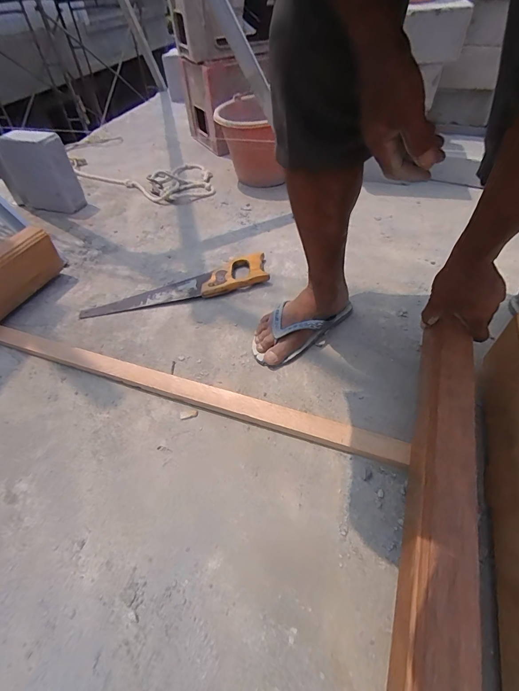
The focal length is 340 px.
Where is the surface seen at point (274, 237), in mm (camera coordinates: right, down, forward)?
(39, -283, 900)

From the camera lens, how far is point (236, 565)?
16.24 inches

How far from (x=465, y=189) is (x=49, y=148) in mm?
1177

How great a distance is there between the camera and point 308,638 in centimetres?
36.4

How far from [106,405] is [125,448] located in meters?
0.095

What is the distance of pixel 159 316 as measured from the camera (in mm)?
712

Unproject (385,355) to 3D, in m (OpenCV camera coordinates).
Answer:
(0.226, 0.018, 0.620)

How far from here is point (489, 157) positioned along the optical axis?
1.506ft

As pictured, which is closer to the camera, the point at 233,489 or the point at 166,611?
the point at 166,611

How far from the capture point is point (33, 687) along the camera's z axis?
34.9 cm

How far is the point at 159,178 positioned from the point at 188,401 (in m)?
0.867

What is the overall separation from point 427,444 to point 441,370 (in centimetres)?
10.2

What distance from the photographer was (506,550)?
36.8cm

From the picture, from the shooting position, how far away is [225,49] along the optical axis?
114.5 centimetres

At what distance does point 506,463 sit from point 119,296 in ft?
2.439

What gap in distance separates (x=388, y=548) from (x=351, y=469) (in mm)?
100

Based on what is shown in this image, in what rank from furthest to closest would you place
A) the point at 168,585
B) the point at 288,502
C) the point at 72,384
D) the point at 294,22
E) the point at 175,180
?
1. the point at 175,180
2. the point at 72,384
3. the point at 288,502
4. the point at 168,585
5. the point at 294,22

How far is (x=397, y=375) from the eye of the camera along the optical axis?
58.4 cm

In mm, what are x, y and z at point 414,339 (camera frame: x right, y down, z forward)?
(288, -10, 640)

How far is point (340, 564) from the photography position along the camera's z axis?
0.407 meters

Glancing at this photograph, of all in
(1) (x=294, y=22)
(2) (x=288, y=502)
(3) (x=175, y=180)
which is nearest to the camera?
(1) (x=294, y=22)

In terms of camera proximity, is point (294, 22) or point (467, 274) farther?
point (467, 274)

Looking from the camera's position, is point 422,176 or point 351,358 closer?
point 422,176
